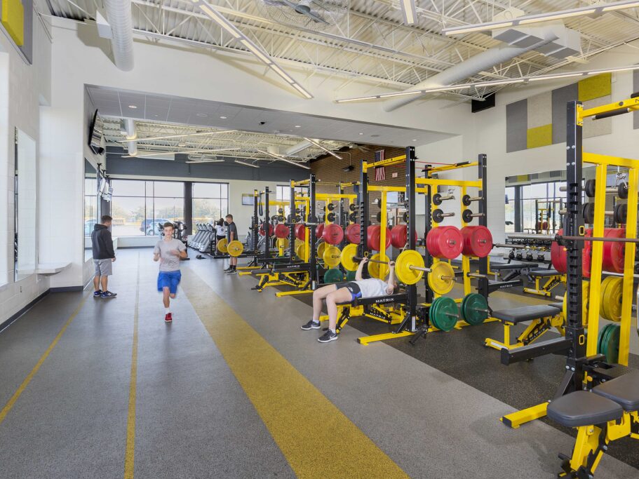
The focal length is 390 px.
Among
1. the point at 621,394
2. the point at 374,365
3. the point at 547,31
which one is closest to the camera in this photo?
the point at 621,394

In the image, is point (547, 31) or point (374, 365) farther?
point (547, 31)

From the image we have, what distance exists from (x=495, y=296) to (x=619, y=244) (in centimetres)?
340

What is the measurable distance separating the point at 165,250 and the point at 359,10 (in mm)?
4670

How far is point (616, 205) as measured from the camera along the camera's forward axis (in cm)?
318

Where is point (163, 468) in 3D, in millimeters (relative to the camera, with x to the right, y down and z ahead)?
(-765, 1122, 1919)

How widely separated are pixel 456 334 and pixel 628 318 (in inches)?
64.5

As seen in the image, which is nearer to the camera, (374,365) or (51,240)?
(374,365)

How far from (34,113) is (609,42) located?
379 inches

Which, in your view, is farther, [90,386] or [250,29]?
[250,29]

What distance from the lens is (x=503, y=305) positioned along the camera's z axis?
5.61 m

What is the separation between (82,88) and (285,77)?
132 inches

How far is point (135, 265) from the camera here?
34.8 ft

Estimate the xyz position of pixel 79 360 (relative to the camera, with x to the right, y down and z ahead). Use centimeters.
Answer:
(-209, 105, 344)

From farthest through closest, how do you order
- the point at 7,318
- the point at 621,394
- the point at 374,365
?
the point at 7,318
the point at 374,365
the point at 621,394

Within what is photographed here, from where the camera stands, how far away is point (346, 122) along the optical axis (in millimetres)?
9070

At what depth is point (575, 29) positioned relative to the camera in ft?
21.9

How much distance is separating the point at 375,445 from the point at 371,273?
3.30 metres

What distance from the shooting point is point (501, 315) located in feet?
10.2

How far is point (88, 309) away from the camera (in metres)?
5.35

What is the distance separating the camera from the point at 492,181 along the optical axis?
1012 cm

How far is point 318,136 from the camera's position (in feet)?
35.1

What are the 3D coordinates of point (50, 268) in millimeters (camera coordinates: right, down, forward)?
(-3782, 414, 5533)
